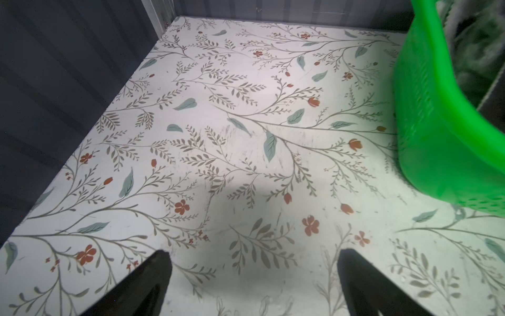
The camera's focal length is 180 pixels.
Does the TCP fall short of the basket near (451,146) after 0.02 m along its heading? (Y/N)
Y
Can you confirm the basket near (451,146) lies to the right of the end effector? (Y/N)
Y
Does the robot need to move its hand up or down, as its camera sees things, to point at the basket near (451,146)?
up
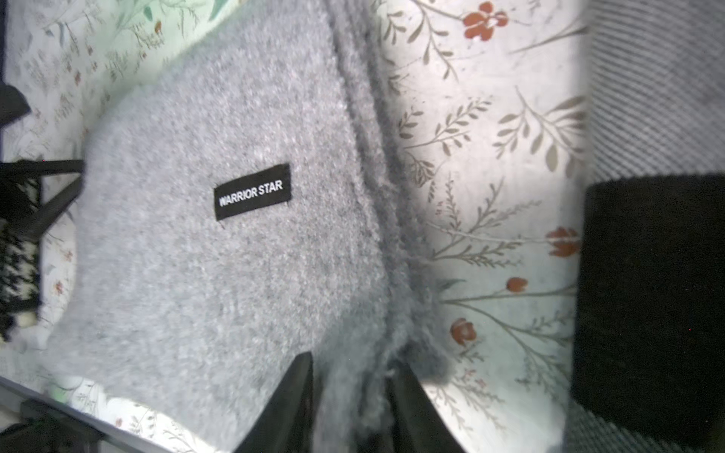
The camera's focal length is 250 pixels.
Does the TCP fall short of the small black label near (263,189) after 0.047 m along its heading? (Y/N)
Y
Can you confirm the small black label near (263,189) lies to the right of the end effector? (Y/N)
N
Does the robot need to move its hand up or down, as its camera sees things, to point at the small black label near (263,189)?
up
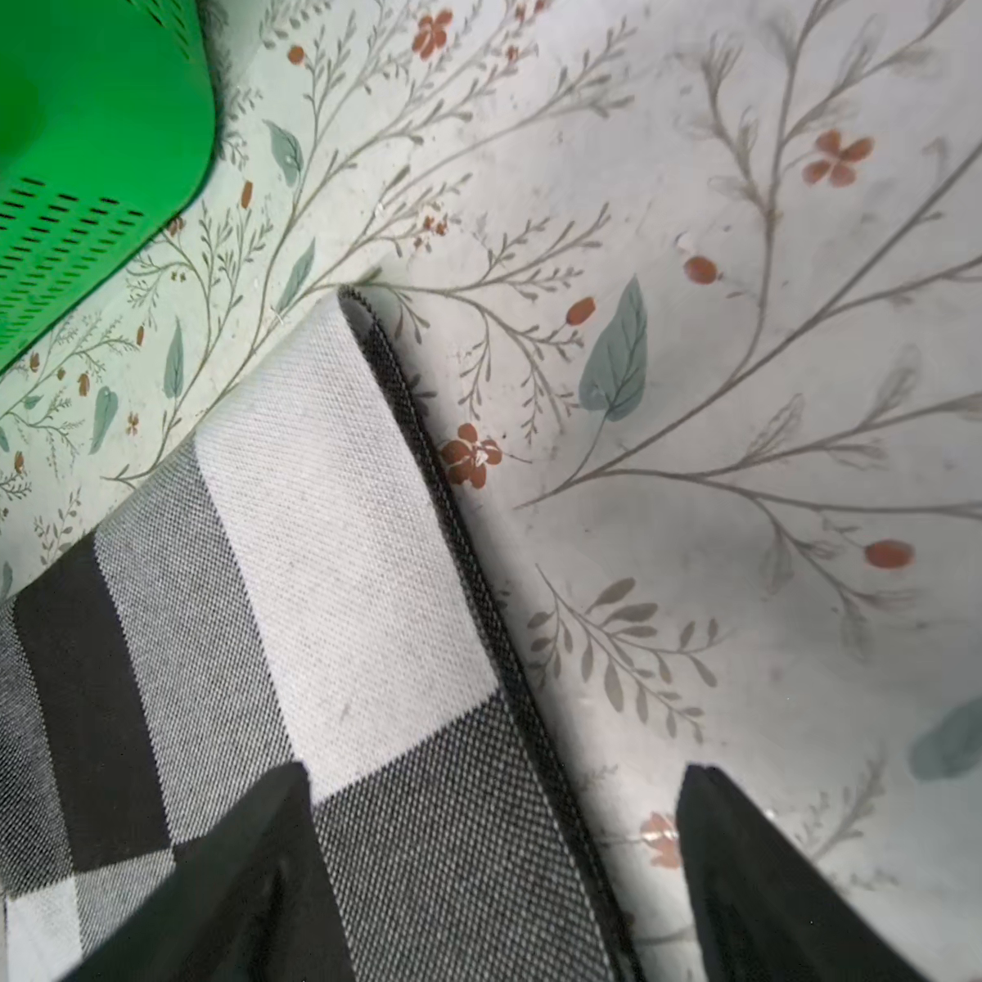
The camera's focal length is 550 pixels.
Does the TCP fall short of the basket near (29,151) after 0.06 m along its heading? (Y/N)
Y
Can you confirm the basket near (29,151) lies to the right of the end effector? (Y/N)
N
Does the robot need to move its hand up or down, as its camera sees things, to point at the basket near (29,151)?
up
